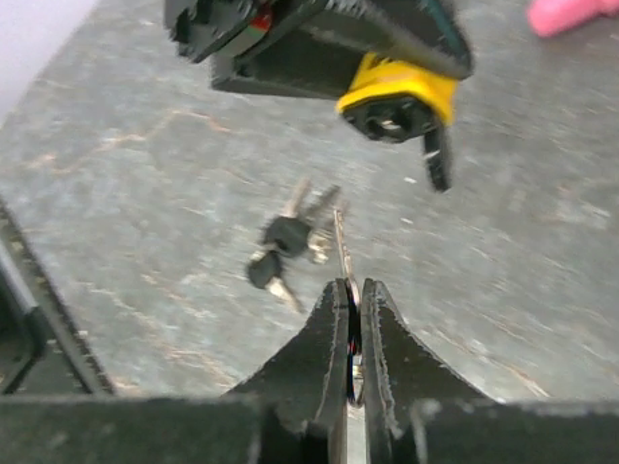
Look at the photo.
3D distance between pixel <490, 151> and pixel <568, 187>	4.9 centimeters
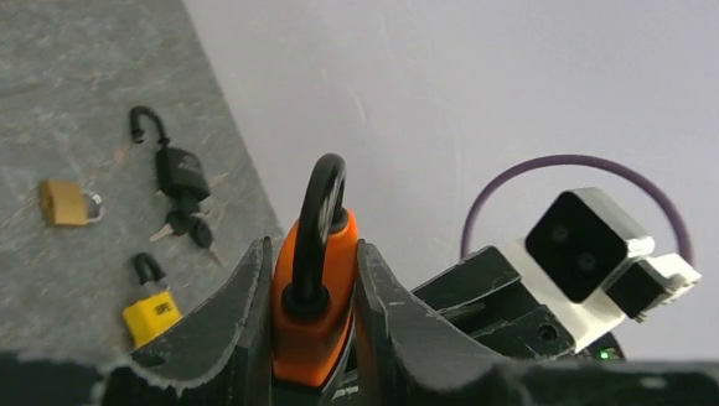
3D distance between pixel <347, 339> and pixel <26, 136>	38.5 centimeters
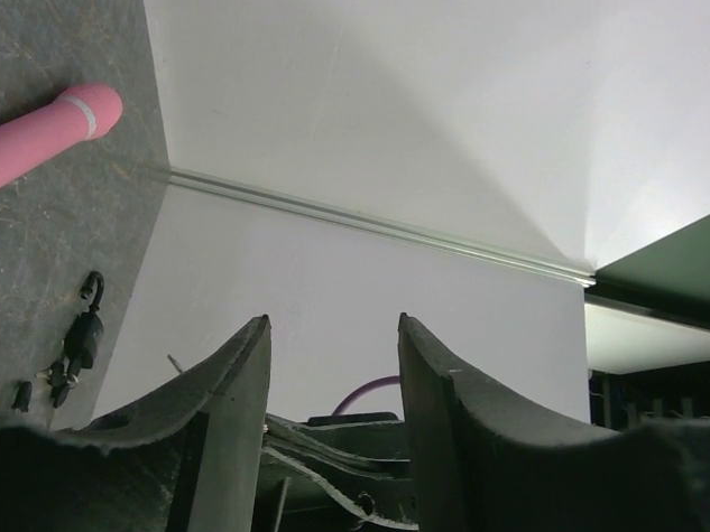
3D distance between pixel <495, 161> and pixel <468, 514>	78.2 centimeters
